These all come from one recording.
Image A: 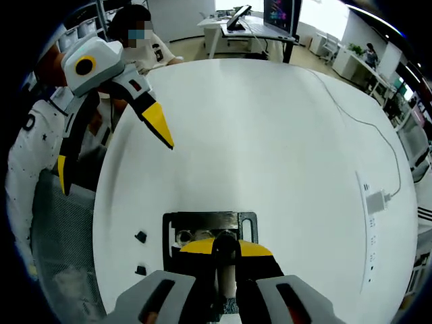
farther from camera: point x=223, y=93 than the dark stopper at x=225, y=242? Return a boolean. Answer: True
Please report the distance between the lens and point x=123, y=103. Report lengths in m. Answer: About 0.511 m.
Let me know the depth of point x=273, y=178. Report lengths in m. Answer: About 0.216 m.
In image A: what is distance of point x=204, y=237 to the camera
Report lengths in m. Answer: About 0.143 m.
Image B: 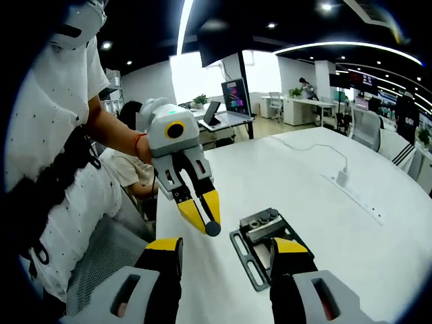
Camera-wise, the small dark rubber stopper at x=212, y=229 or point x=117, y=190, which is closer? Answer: The small dark rubber stopper at x=212, y=229.
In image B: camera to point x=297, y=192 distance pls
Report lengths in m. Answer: About 0.380 m.
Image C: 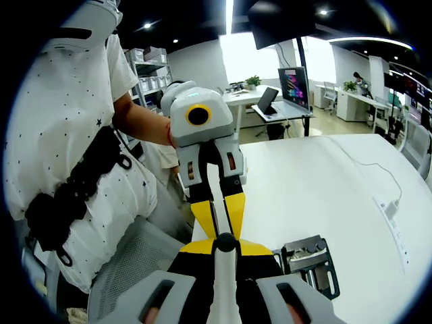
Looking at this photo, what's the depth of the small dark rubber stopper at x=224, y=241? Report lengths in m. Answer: About 0.115 m.
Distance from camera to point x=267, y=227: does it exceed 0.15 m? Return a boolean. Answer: True
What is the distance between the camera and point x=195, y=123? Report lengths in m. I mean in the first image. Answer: About 0.265 m.
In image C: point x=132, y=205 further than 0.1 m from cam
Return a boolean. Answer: True
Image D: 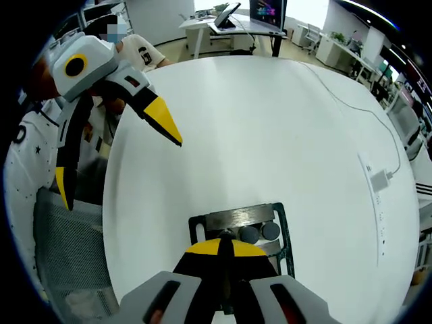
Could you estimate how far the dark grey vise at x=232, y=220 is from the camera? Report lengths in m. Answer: About 0.150 m.
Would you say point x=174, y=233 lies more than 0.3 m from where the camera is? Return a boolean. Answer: False
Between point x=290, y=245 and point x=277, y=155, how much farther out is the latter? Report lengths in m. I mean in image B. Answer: About 0.500 m.
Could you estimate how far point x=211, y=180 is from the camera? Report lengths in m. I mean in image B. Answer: About 0.199 m.
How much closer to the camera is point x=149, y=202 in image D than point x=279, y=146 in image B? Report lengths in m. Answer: 0.462 m.
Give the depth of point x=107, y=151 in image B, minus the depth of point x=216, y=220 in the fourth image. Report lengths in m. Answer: 0.539 m.
